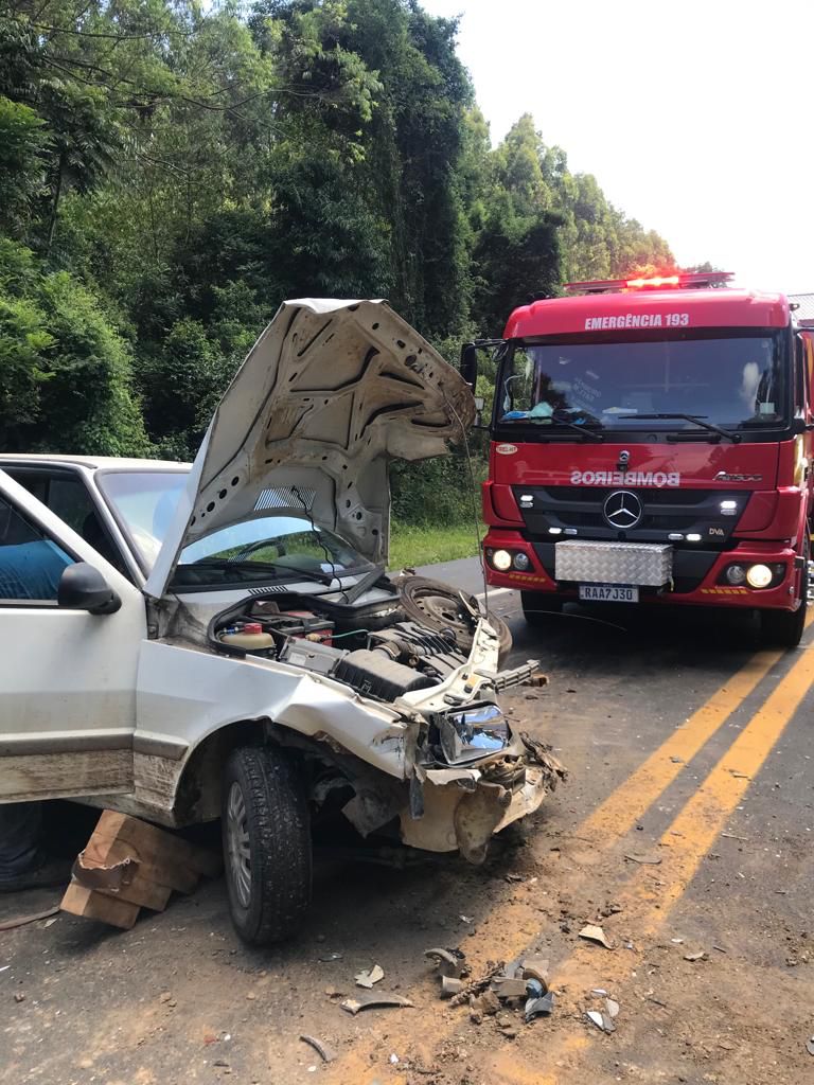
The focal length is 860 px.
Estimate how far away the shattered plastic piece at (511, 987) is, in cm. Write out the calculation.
Opposite edges: (490, 989), (526, 989)
Physical span: about 10.9 cm
Span in the image = 526 - 490 = 36 px
Depth = focal length * physical span / span in the image = 860 * 10.9 / 36 = 260.4 cm
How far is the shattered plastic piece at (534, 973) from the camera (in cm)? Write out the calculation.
Opposite edges: (545, 959), (545, 992)
Physical span: about 10.5 cm
Span in the image = 992 - 959 = 33 px
Depth = focal length * physical span / span in the image = 860 * 10.5 / 33 = 273.6 cm
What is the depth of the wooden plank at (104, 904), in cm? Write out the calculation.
Opposite edges: (63, 895), (136, 922)
Physical span: about 27.1 cm
Span in the image = sqrt((136 - 63)^2 + (922 - 895)^2) = 78 px
Depth = focal length * physical span / span in the image = 860 * 27.1 / 78 = 298.8 cm
